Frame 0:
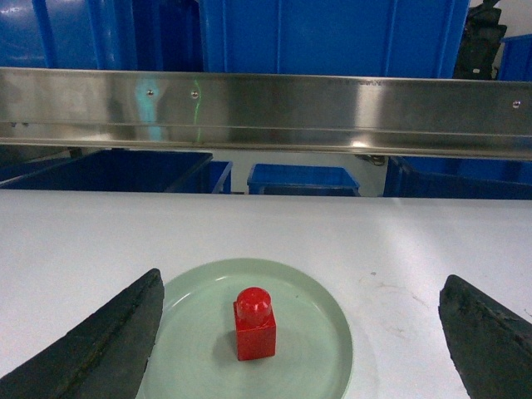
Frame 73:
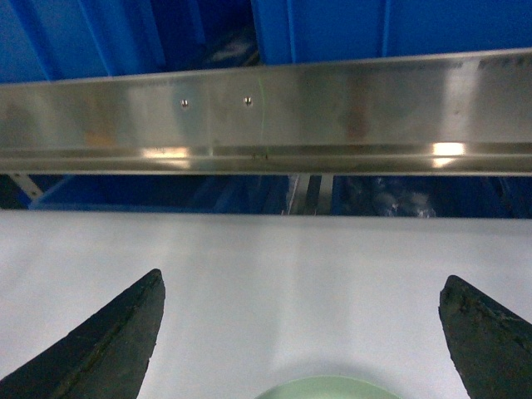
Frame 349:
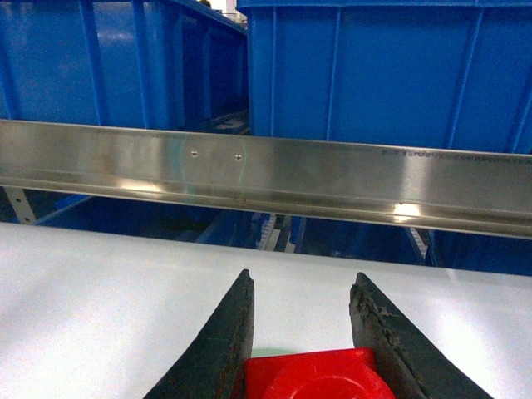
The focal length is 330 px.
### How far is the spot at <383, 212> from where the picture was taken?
414 millimetres

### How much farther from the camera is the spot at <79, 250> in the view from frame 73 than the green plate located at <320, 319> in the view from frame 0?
93 millimetres

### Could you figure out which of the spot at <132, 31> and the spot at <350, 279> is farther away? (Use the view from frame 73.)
the spot at <350, 279>

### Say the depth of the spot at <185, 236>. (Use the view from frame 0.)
419 millimetres

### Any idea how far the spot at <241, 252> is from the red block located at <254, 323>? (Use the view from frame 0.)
148 millimetres

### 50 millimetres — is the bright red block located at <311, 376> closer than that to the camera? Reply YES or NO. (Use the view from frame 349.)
NO

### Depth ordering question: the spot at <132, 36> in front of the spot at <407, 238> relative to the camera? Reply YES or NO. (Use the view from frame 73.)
YES

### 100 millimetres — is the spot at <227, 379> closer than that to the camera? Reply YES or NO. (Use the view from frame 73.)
NO

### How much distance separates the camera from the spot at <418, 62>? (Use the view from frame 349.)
341 millimetres

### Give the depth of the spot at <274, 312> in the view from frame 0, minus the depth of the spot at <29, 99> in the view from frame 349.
-123 millimetres

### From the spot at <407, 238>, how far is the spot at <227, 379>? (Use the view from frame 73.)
218 millimetres

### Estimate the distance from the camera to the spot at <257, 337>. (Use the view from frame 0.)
254 millimetres

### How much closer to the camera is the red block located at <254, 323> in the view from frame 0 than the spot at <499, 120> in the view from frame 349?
101 millimetres

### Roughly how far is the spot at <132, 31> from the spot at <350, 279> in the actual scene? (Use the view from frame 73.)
286 millimetres

